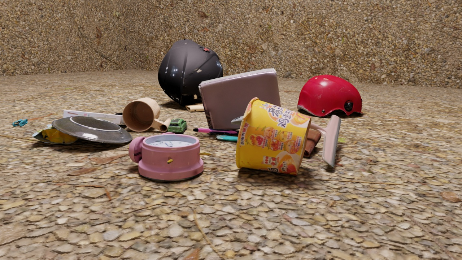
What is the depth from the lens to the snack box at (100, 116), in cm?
91.9
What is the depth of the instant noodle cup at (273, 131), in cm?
60.5
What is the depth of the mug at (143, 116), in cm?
92.1
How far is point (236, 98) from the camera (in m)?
0.81
